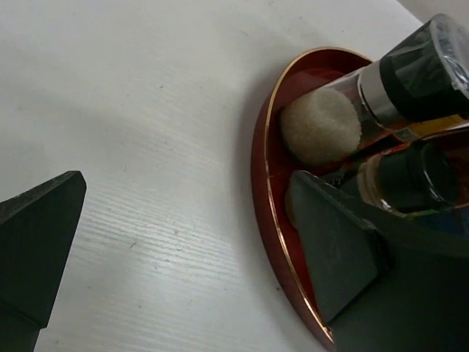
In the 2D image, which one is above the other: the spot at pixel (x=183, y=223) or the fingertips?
The fingertips.

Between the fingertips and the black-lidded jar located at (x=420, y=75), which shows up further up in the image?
The black-lidded jar located at (x=420, y=75).

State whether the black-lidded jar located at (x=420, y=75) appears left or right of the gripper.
Right.

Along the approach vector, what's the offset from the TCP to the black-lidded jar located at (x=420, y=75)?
7 cm.

